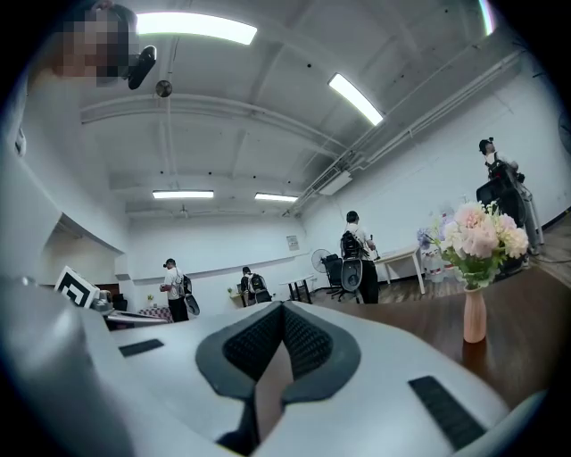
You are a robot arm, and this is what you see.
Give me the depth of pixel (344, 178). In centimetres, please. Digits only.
306.5
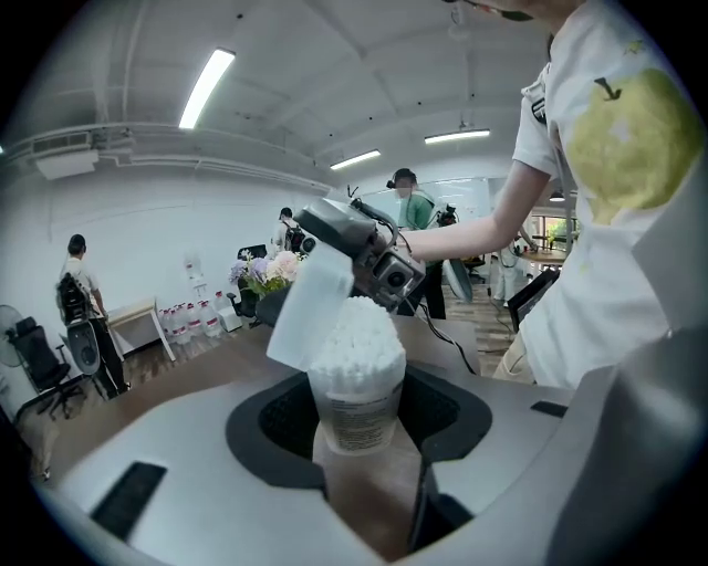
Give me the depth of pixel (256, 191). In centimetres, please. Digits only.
305.8
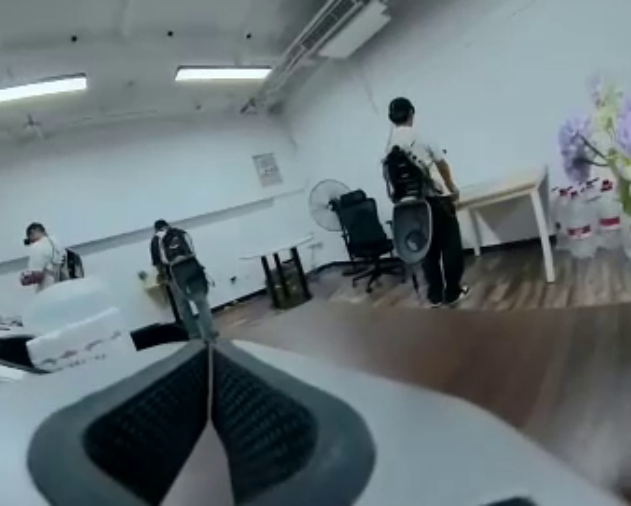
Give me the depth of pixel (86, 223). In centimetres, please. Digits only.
268.0
